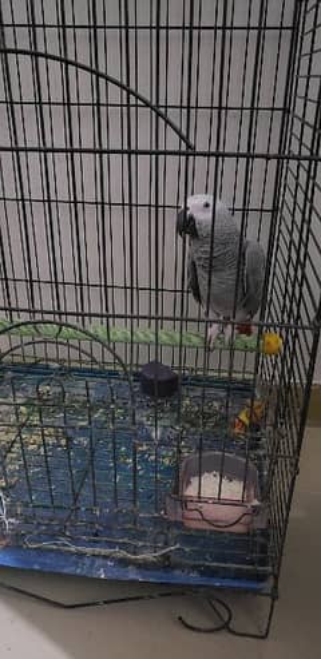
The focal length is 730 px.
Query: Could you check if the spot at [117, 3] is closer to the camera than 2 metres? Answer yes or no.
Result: yes
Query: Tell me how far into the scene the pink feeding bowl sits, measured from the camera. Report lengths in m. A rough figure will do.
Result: 1.1 metres
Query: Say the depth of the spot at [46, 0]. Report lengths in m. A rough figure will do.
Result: 1.4 metres
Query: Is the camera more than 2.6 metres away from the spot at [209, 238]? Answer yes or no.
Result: no
